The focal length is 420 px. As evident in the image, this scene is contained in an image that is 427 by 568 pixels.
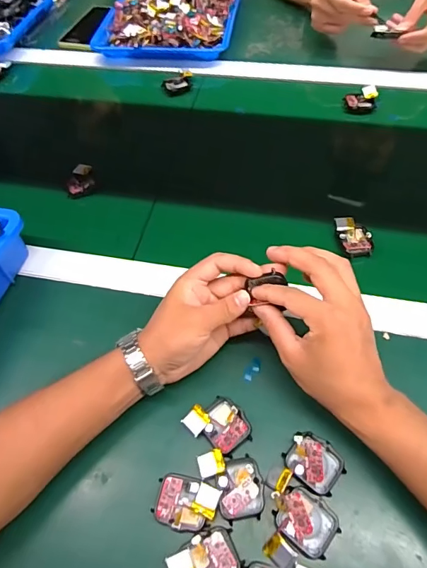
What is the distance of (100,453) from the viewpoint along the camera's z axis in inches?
14.94

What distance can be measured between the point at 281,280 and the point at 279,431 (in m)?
0.14

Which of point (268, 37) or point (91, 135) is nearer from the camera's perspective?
point (268, 37)

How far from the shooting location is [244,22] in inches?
30.44

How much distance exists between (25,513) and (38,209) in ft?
2.29

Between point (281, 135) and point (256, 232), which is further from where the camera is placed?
point (281, 135)

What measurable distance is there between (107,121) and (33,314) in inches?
39.00

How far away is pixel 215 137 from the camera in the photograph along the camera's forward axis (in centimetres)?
126.8

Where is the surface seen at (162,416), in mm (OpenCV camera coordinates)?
(-46, 121, 391)

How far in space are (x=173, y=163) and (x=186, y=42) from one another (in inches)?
25.45

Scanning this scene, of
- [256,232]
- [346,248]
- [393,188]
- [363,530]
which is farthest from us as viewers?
[393,188]

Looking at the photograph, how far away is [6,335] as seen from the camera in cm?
46.4

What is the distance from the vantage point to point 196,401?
39.7 centimetres

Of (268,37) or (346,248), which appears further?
(268,37)

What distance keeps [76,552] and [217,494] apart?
118 millimetres

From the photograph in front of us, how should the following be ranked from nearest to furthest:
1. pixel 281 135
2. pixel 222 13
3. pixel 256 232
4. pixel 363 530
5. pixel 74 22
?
pixel 363 530, pixel 256 232, pixel 222 13, pixel 74 22, pixel 281 135

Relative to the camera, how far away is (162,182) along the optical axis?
1382mm

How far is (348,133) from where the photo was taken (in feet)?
3.46

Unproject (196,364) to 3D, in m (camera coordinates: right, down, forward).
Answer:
(-0.016, 0.076, 0.398)

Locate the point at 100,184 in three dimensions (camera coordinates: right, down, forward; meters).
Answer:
(-0.392, -0.348, 1.445)

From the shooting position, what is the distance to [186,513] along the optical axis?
0.35 m

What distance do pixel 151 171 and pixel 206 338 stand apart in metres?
1.11

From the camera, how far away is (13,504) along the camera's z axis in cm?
33.5
